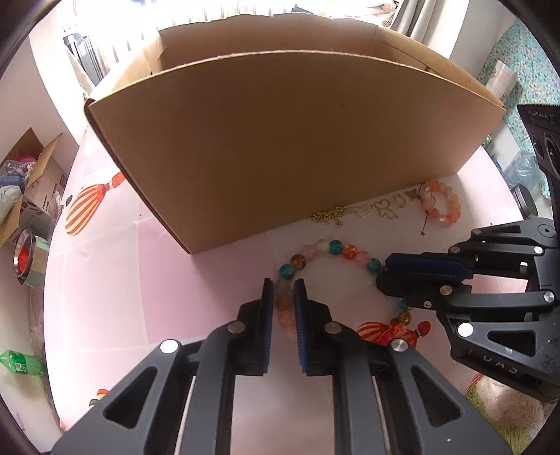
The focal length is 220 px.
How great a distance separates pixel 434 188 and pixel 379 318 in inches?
5.48

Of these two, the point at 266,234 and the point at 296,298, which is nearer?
the point at 296,298

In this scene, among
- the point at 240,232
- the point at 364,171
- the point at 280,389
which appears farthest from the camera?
the point at 240,232

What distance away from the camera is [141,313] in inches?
4.37

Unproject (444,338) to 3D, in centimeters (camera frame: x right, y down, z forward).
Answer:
(11.8, 7.5, 10.8)

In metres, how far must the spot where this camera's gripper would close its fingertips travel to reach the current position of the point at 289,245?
0.03

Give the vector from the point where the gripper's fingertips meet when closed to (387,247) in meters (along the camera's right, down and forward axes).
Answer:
(0.076, -0.026, 0.007)

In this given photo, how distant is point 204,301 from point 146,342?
0.166 ft

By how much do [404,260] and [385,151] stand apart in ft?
0.22

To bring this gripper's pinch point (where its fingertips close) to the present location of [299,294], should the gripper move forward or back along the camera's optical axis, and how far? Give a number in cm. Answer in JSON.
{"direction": "back", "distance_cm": 2.9}

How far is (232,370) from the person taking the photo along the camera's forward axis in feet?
0.20

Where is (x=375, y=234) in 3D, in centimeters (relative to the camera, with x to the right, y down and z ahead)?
(6.7, -0.1, 14.2)

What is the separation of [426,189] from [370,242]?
92 mm

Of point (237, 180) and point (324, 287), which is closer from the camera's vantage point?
point (237, 180)

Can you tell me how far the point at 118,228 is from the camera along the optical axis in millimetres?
137

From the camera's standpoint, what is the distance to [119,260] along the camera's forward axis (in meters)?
0.13

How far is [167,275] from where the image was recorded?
0.405ft

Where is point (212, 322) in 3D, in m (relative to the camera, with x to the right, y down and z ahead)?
(-0.039, 0.050, 0.113)

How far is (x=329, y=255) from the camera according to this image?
0.13 meters

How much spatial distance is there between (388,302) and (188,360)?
0.12m

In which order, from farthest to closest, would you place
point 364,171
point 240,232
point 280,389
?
point 240,232
point 364,171
point 280,389

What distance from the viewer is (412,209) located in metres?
0.15

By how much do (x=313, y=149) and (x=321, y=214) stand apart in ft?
0.20

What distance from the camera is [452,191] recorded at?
0.17 m

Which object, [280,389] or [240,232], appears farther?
[240,232]

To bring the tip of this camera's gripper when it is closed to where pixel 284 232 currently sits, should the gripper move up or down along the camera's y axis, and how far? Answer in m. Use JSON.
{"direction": "up", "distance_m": 0.037}

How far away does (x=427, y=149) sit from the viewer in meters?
0.12
